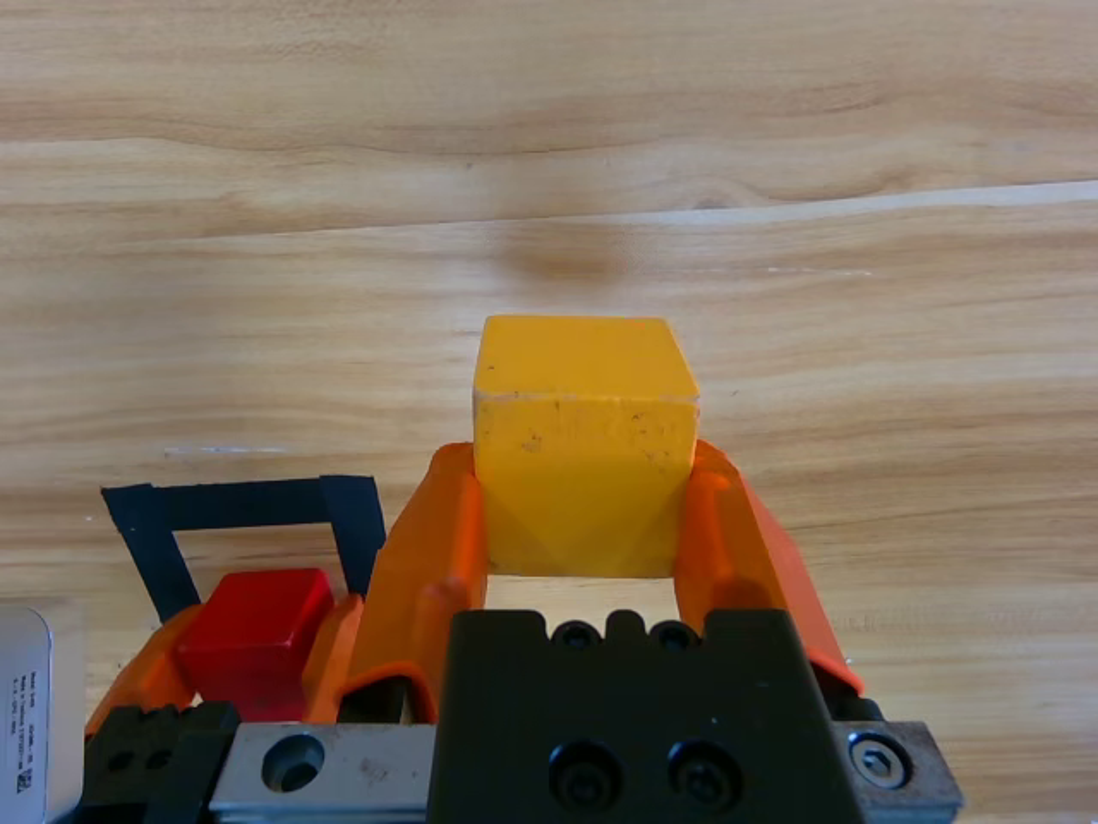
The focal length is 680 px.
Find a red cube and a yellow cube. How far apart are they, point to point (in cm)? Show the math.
Red cube: at (246, 648), depth ≈ 22.7 cm
Yellow cube: at (585, 402), depth ≈ 12.1 cm
Offset across the image ≈ 13.5 cm
Depth offset = 22.7 - 12.1 = 10.6 cm
Straight-line distance = √(offset across the image² + depth offset²) = √(13.5² + 10.6²) = 17.2 cm
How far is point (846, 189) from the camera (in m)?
0.20
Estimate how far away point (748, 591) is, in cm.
10.1
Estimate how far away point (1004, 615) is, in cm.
27.7
